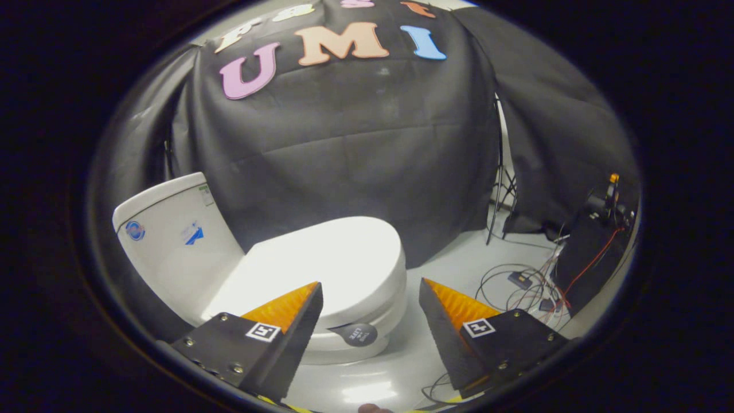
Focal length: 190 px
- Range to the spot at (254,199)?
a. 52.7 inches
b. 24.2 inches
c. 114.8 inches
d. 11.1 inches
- b
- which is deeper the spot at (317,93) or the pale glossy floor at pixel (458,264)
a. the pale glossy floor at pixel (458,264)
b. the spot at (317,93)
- a
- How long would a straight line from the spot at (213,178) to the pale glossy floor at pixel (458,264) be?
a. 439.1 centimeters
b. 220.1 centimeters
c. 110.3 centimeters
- c
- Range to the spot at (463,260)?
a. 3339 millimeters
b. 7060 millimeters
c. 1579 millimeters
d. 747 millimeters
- d
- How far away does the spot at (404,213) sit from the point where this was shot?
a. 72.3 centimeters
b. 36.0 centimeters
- a
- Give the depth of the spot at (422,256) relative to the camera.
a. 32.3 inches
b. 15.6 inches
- a
